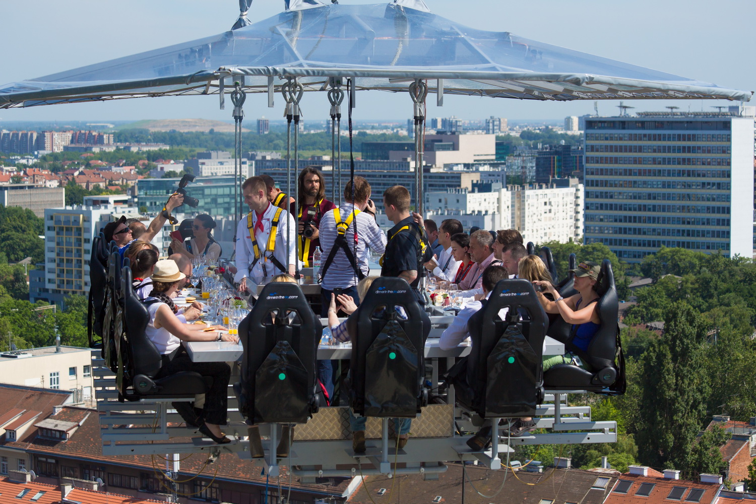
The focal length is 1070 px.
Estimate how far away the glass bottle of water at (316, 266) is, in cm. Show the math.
Opposite edges: (317, 246), (316, 282)
Actual size ≈ 37.4 cm
Size in pixels = √((317 - 316)² + (282 - 246)²) = 36 px
Distance = focal length × actual size / size in pixels = 1070 × 37.4 / 36 = 1111.6 cm
